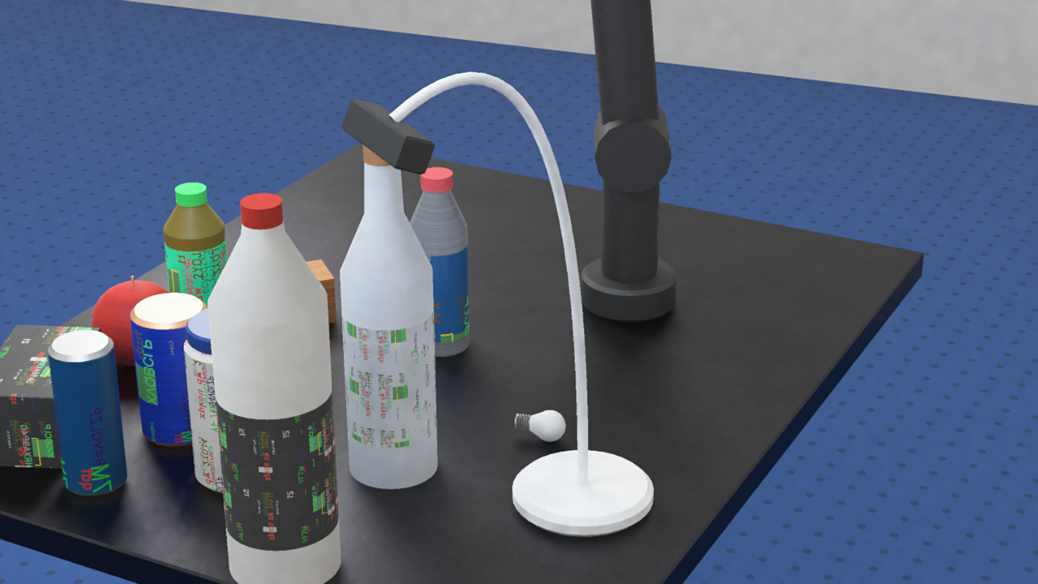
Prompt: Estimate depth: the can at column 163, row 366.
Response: Looks like 1.65 m.

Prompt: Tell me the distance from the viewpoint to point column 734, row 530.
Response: 2.76 m.

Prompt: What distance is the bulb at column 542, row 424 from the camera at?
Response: That's 1.68 m.

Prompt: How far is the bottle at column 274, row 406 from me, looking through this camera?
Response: 1.41 m or so.

